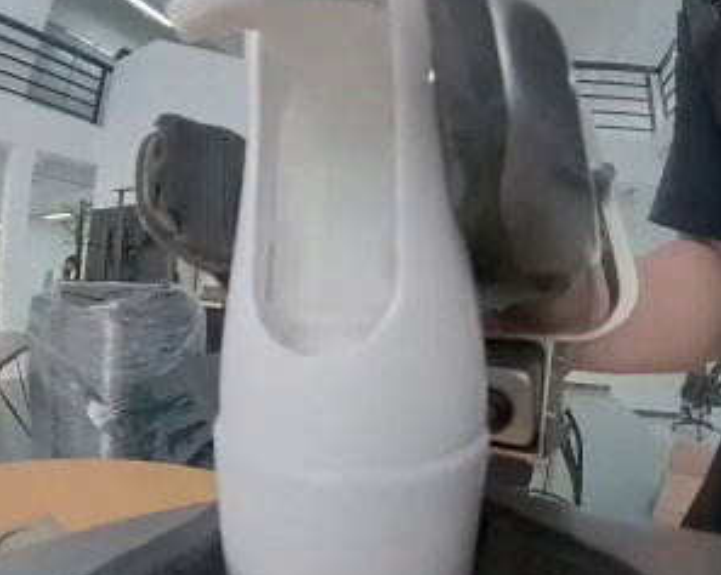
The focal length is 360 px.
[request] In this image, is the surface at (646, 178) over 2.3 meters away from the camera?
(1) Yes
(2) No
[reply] 1
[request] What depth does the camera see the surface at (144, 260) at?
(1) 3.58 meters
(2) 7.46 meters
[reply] 1
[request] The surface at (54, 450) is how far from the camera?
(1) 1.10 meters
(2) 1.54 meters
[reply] 2
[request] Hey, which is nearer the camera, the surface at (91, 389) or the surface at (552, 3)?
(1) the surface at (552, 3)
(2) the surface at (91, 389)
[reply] 2
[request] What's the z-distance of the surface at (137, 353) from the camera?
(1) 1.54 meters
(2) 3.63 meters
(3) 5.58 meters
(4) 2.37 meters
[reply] 1
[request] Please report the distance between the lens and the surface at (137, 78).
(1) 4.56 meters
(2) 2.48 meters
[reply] 1
